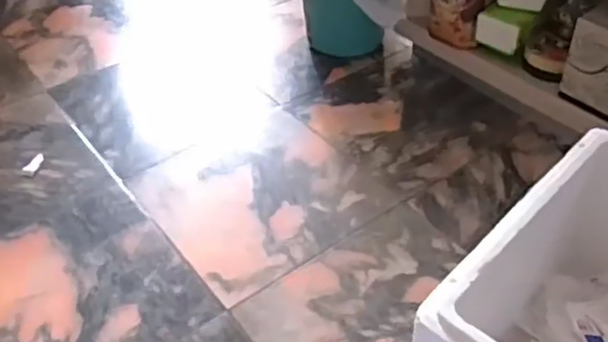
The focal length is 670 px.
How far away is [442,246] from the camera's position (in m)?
1.147

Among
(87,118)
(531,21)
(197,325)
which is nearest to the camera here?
(197,325)

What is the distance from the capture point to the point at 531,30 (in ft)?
4.292

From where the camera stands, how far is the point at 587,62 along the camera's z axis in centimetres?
118.5

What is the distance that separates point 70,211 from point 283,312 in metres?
0.469

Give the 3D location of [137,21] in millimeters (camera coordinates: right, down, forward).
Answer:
(-452, -406, 1805)

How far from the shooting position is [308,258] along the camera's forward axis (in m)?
1.162

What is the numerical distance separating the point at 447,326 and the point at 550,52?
793mm

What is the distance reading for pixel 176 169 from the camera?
4.382 ft

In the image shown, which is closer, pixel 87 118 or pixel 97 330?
pixel 97 330

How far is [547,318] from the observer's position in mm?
910

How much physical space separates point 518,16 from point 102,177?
34.74 inches

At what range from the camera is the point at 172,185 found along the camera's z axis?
1304 mm

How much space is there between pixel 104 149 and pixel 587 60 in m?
0.958

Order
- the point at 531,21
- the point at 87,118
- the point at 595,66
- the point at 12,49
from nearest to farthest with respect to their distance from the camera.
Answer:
1. the point at 595,66
2. the point at 531,21
3. the point at 87,118
4. the point at 12,49

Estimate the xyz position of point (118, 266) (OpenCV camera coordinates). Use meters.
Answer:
(-0.319, 0.163, 1.159)

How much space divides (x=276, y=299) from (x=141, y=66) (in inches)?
34.22

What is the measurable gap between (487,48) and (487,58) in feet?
0.093

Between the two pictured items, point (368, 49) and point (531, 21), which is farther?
point (368, 49)

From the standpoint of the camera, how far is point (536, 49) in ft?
4.313

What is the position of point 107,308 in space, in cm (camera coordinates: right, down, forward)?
(-31.9, 22.3, 110.3)

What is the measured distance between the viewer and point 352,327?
3.458ft

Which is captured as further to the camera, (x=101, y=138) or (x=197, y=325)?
(x=101, y=138)
